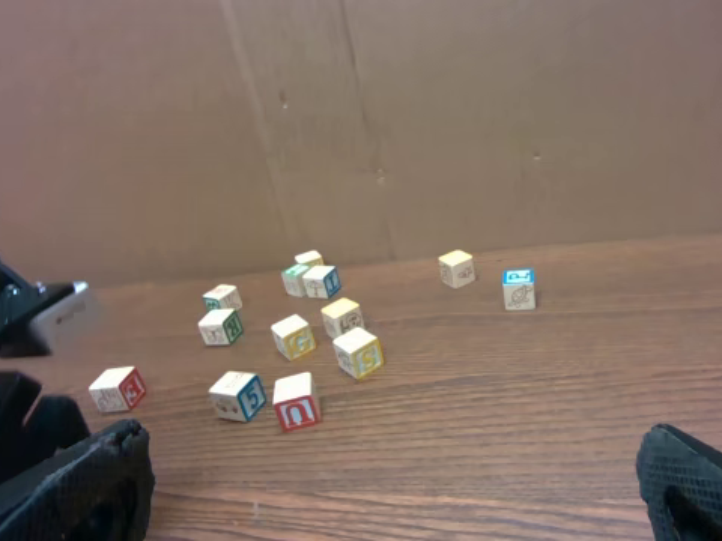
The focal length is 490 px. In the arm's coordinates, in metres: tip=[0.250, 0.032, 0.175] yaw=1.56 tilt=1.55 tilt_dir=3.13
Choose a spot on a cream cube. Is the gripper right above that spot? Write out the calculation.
Cream cube: at (358, 344)
Spot straight below the gripper: below the image
Error right in the image ≈ -0.071 m
Error up in the image ≈ 0.285 m
Image right, in the arm's axes = (cos(yaw), sin(yaw)) = (cos(1.56), sin(1.56)) = (0.011, 1.000)
Image up, in the arm's axes = (-sin(yaw), cos(yaw)) = (-1.000, 0.011)
Move = error right · image right + error up · image up = -0.071 · (0.011, 1.000) + 0.285 · (-1.000, 0.011) = (-0.286, -0.068) m
Goal = tip + move = (0.250, 0.032) + (-0.286, -0.068) = (-0.036, -0.036) m
Length of the move = √((-0.286)² + (-0.068)²) = 0.294 m
Lined up (within 0.02 m)? 0.294 ≥ 0.02, so no
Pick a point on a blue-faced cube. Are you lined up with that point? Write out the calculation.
Blue-faced cube: at (519, 277)
Spot straight below the gripper: below the image
Error right in the image ≈ 0.084 m
Error up in the image ≈ 0.363 m
Image right, in the arm's axes = (cos(yaw), sin(yaw)) = (cos(1.56), sin(1.56)) = (0.011, 1.000)
Image up, in the arm's axes = (-sin(yaw), cos(yaw)) = (-1.000, 0.011)
Move = error right · image right + error up · image up = 0.084 · (0.011, 1.000) + 0.363 · (-1.000, 0.011) = (-0.362, 0.088) m
Goal = tip + move = (0.250, 0.032) + (-0.362, 0.088) = (-0.112, 0.120) m
Length of the move = √((-0.362)² + 0.088²) = 0.373 m
Lined up (within 0.02 m)? 0.373 ≥ 0.02, so no
